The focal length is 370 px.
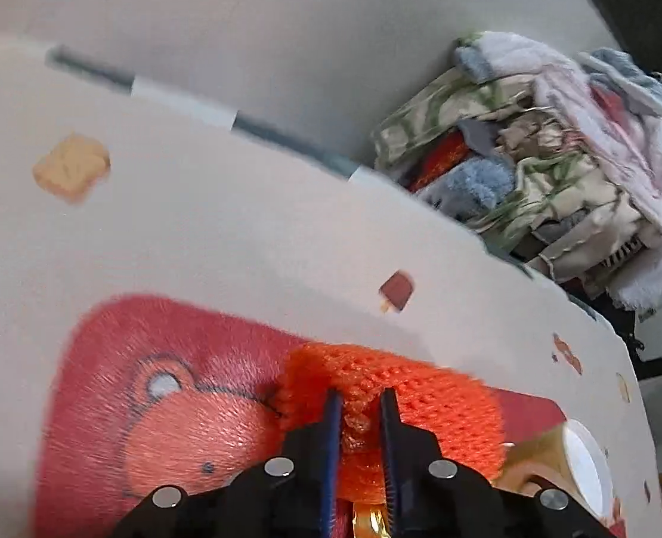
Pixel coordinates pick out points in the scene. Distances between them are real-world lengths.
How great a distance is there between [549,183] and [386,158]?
1.433 ft

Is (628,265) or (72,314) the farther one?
(628,265)

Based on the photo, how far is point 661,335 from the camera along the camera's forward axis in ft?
2.968

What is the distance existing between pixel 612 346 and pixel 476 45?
760 mm

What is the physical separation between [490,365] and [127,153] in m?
0.296

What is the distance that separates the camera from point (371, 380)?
0.136 meters

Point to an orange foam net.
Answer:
(421, 402)

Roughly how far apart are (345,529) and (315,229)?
0.179m

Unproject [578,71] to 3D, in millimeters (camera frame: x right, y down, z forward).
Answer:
(646, -558, 718)

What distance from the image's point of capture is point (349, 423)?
0.411ft

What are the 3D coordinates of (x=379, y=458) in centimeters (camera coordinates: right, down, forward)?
(1.8, 7.3, 12.6)

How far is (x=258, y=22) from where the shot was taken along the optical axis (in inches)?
27.37

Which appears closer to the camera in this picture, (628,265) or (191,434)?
(191,434)

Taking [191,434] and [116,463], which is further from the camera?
[191,434]

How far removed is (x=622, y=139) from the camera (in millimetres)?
611

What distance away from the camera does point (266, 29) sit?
71.5 centimetres

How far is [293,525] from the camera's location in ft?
0.215

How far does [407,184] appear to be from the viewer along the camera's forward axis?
920mm
